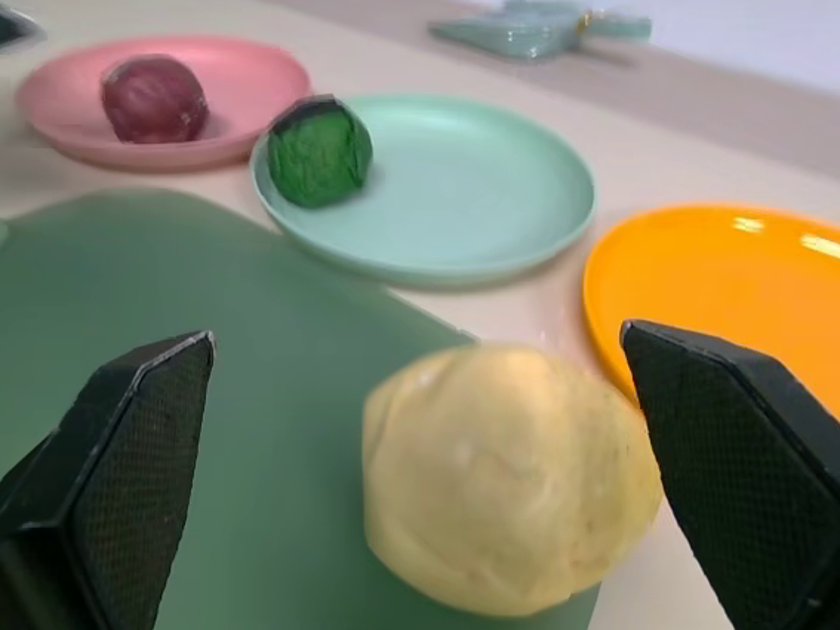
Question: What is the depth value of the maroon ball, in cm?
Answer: 34.7 cm.

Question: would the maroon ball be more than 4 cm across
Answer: Yes.

